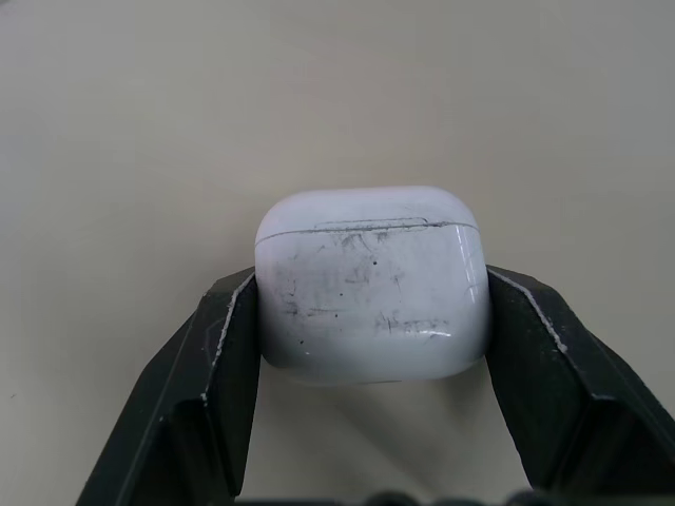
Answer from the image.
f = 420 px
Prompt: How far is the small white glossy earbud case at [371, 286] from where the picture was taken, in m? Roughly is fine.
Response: 0.08 m

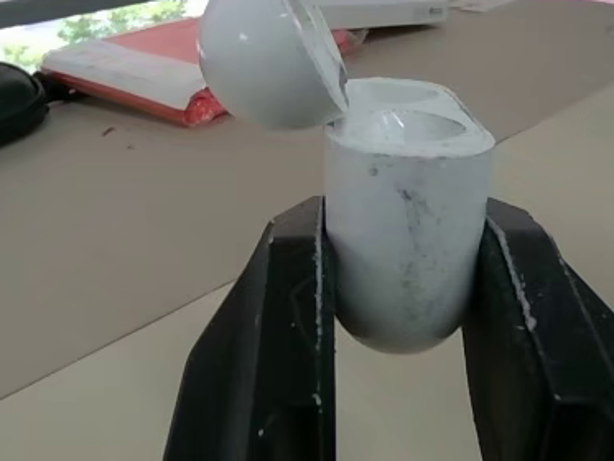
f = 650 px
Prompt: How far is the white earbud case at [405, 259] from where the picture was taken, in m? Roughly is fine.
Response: 0.07 m

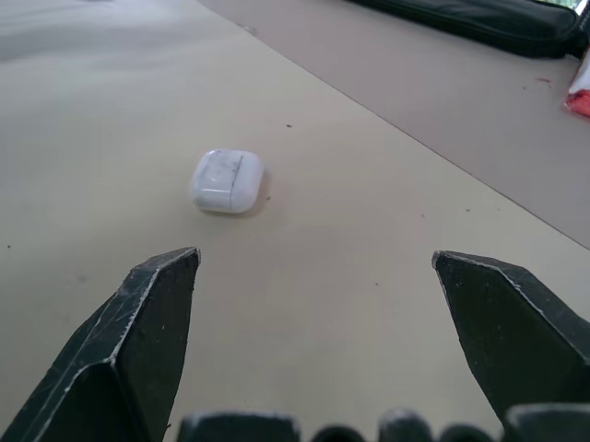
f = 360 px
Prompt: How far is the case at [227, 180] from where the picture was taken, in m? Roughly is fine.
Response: 0.21 m

